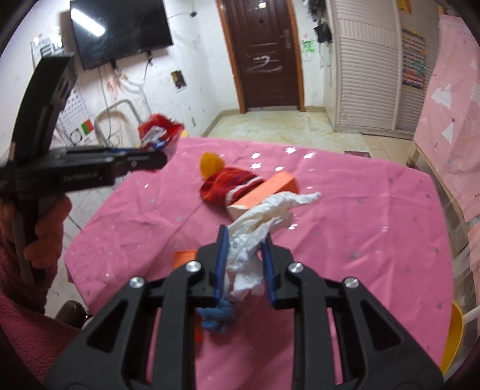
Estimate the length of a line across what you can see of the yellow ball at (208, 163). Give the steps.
Physical size ~ 3.8 cm
Endpoints: (199, 169), (220, 157)
Size in the image = sqrt((220 - 199)**2 + (169 - 157)**2) = 24 px
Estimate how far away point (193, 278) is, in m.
0.07
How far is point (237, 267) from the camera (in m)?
0.11
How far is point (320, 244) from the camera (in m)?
0.18
